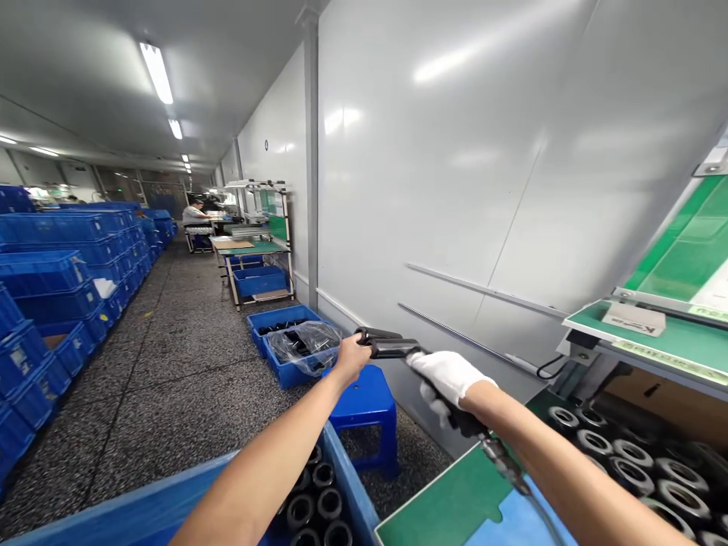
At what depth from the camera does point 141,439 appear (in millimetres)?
1246

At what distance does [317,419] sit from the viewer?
0.36 m

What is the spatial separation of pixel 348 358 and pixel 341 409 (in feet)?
2.33

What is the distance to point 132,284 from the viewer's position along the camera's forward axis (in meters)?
3.04

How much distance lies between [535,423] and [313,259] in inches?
80.01

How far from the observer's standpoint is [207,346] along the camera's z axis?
2070 millimetres

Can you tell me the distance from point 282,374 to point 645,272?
177.5 cm

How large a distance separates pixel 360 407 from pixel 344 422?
9.3 cm

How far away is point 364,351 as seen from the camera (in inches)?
19.44

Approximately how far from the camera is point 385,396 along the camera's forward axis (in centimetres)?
96.6

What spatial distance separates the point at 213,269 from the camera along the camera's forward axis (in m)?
4.27

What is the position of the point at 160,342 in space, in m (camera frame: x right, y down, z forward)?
(-1.945, 0.874, 2.177)

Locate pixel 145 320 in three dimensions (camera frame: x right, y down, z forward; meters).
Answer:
(-2.482, 0.713, 2.587)

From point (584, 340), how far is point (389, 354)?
1.210ft

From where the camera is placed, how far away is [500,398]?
0.833ft

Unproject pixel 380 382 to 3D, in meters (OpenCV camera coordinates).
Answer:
(0.074, 0.652, 1.054)

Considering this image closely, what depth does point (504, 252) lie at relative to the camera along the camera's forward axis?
0.80 meters

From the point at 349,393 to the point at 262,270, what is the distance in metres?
2.35
